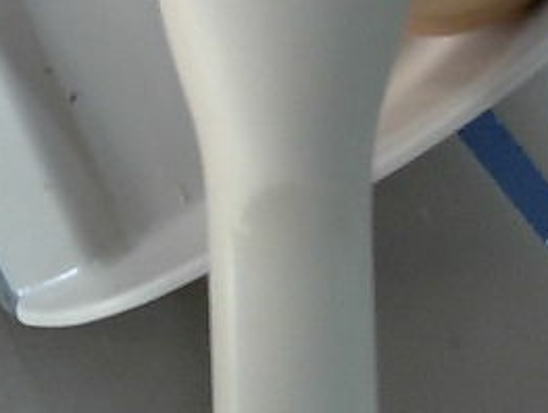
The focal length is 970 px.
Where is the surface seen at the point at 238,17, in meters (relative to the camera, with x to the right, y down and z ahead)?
(-0.005, -0.025, 0.127)

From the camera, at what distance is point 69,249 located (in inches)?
7.98

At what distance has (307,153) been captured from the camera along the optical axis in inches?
5.14

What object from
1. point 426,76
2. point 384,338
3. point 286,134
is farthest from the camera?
point 384,338

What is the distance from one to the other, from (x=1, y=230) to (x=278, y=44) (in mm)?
95

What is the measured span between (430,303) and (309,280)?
96mm

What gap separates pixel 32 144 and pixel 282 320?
3.53 inches

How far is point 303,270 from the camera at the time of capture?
132mm

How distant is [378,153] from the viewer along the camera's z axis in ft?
0.613

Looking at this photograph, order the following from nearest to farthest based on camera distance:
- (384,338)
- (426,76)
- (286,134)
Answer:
(286,134) → (426,76) → (384,338)

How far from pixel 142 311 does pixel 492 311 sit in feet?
0.266

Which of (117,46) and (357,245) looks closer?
(357,245)

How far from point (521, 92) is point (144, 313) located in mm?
100

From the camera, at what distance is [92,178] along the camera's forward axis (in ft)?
0.668

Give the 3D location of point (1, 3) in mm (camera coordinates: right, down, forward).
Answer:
(-57, -42, 199)

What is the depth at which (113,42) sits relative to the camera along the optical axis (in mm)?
204

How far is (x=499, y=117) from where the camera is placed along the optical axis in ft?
0.743

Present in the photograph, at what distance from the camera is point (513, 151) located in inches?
8.95

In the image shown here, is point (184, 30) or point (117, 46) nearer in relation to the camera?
point (184, 30)

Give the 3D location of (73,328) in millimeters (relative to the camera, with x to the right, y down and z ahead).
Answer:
(-43, 26, 203)

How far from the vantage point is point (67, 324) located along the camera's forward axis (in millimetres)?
200

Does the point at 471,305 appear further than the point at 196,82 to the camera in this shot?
Yes

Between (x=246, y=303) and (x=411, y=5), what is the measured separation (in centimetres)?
7.5
